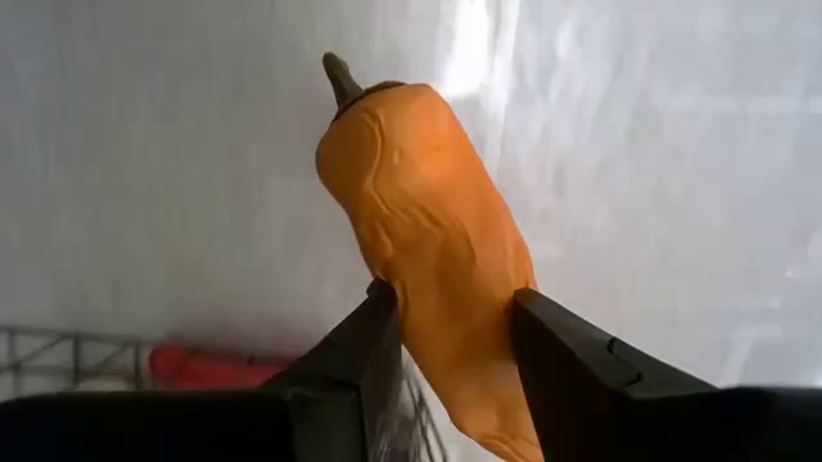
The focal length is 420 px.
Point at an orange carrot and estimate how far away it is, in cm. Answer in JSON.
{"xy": [430, 244], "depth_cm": 9.7}
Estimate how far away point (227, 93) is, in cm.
18.0
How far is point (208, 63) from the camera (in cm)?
17.5
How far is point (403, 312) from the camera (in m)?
0.102
